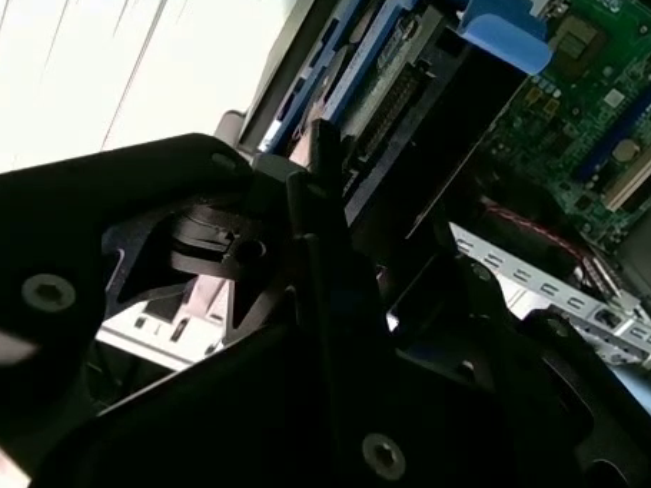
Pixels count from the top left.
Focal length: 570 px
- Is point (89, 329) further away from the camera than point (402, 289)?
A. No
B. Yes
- A
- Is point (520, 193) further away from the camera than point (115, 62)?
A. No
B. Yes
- A
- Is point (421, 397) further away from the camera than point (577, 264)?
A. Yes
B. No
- B
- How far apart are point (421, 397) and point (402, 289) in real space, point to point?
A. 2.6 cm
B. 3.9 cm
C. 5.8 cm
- C
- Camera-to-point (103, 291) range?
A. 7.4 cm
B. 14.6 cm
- A
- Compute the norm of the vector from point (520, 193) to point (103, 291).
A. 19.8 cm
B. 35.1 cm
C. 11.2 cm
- B
